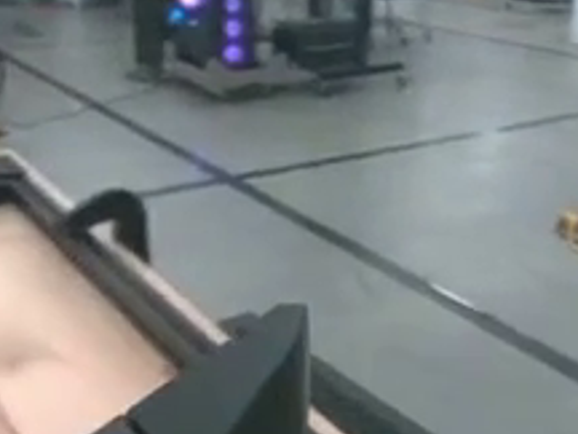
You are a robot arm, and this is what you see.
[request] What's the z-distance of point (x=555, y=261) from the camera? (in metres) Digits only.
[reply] 2.798
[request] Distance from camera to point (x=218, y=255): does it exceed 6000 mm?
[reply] no
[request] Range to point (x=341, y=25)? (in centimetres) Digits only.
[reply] 518.7
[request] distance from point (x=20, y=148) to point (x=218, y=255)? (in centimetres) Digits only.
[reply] 162.6
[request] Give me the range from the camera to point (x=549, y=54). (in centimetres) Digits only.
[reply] 561.2
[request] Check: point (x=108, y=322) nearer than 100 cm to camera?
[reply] yes
